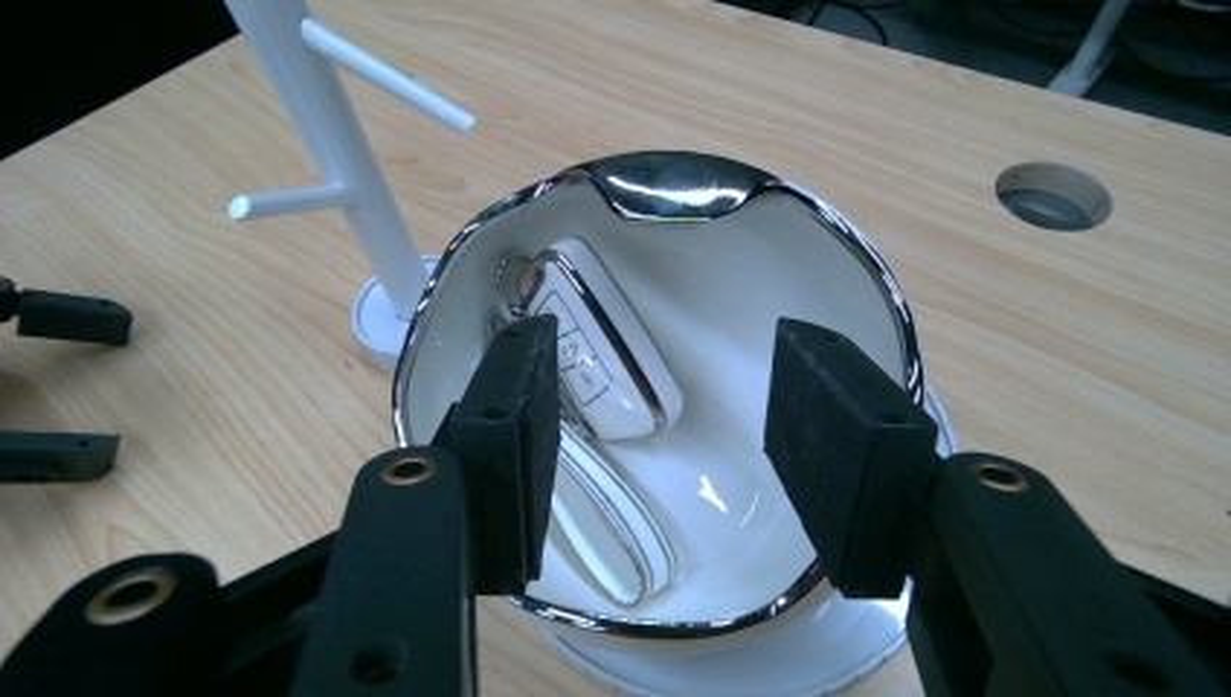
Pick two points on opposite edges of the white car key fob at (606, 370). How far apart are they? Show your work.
Physical span ≈ 6.4 cm
Edge pixels: (541, 253), (643, 436)
Apparent span = √((643 - 541)² + (436 - 253)²) = 210 px
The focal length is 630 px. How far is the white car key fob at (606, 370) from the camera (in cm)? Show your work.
Depth = focal length · physical span / apparent span = 630 · 6.4 / 210 = 19.2 cm
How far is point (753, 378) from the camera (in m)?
0.218
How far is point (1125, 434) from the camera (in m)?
0.227
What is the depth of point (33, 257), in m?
0.350
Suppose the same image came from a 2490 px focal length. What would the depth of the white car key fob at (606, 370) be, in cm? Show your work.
Depth = focal length · physical span / apparent span = 2490 · 6.4 / 210 = 75.9 cm
